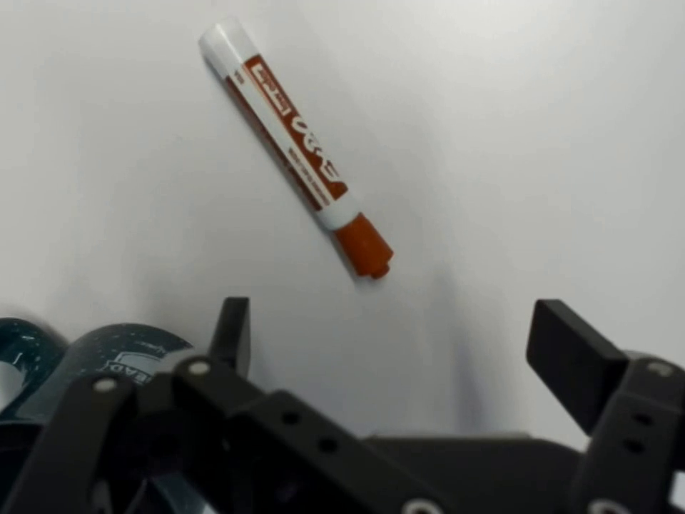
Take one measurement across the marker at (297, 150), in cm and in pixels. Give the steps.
Actual span ≈ 1.7 cm
Edge pixels: (281, 162), (316, 138)
Span in the image = √((316 − 281)² + (162 − 138)²) = 42 px
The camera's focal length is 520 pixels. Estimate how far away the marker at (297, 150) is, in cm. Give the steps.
Distance = focal length × actual span / span in the image = 520 × 1.7 / 42 = 21.0 cm
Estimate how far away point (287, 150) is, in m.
0.218
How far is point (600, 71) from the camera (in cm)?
20.2
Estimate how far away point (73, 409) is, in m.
0.100
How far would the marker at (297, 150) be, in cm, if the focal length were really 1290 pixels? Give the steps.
Distance = focal length × actual span / span in the image = 1290 × 1.7 / 42 = 52.2 cm
